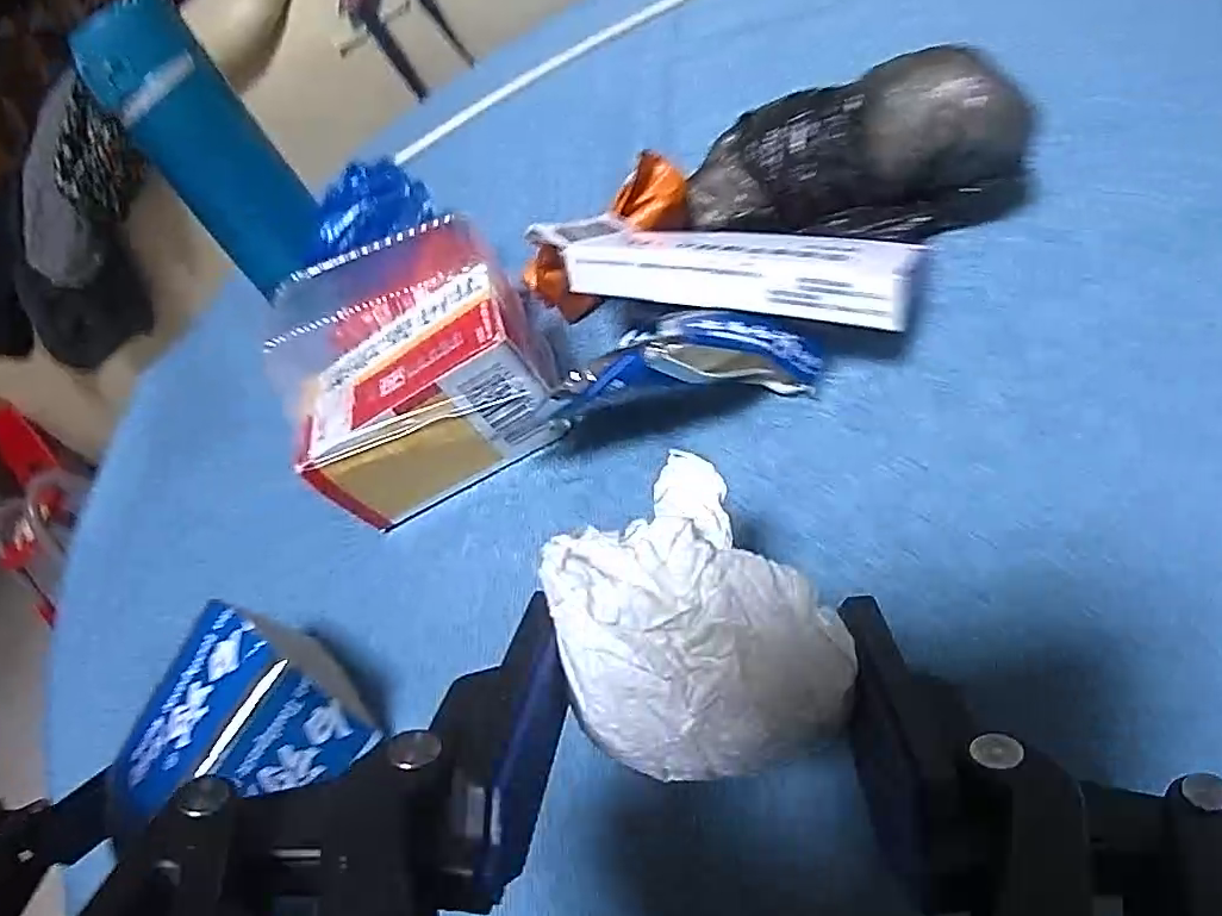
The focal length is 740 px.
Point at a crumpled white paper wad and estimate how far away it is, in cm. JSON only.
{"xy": [696, 650], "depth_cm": 9.5}
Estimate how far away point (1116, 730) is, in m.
0.119
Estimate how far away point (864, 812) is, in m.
0.130
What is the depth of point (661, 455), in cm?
21.3
